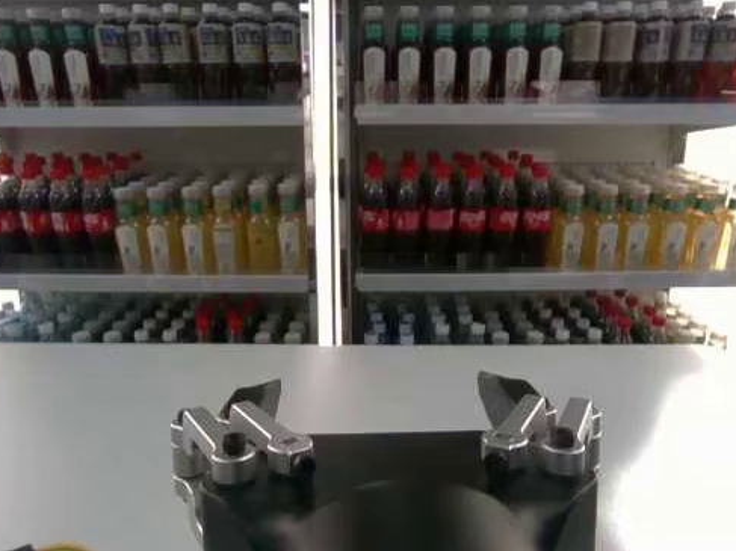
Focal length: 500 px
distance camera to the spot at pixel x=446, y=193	108.1 cm
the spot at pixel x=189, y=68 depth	105.7 cm
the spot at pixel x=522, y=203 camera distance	109.7 cm
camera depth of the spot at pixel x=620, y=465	38.6 cm
